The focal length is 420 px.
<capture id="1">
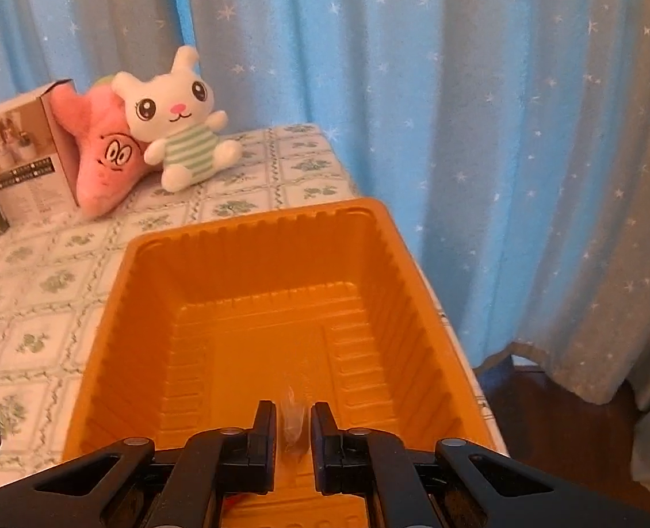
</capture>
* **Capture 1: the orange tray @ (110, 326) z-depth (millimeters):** 257
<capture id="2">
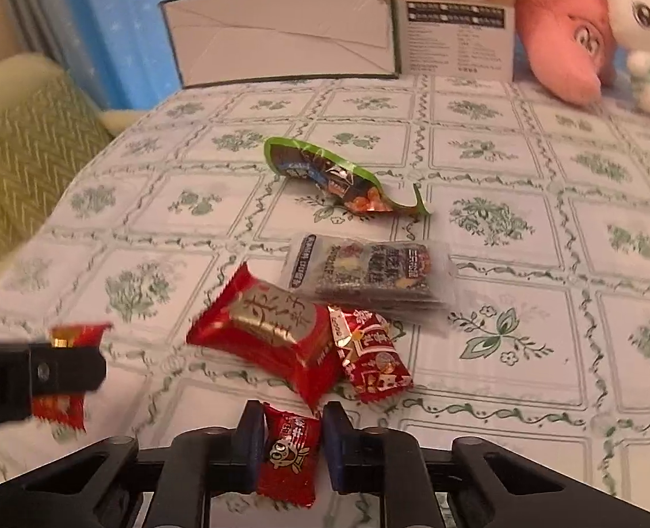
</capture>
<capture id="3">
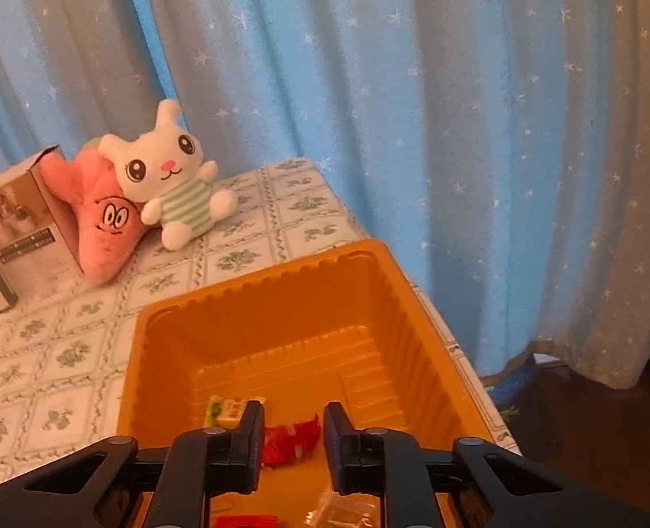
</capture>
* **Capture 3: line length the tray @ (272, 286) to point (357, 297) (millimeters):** 71
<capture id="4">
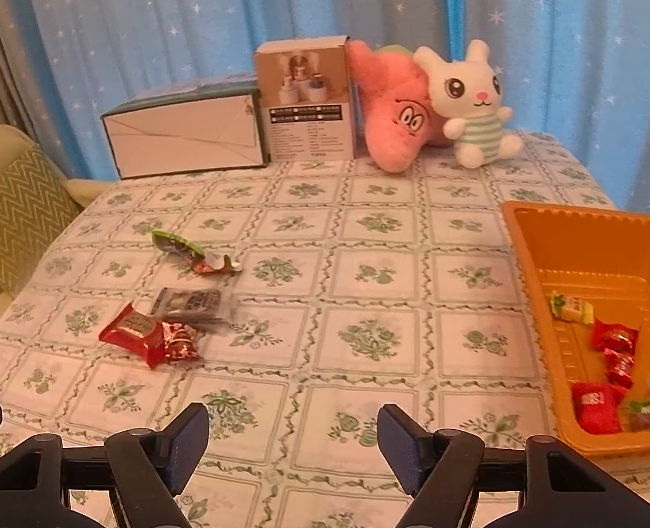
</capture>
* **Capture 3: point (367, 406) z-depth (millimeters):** 300
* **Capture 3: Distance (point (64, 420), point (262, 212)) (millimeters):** 366
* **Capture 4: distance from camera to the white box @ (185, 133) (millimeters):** 635
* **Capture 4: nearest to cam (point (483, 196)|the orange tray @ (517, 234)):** orange tray @ (517, 234)
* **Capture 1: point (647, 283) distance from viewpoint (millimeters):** 788
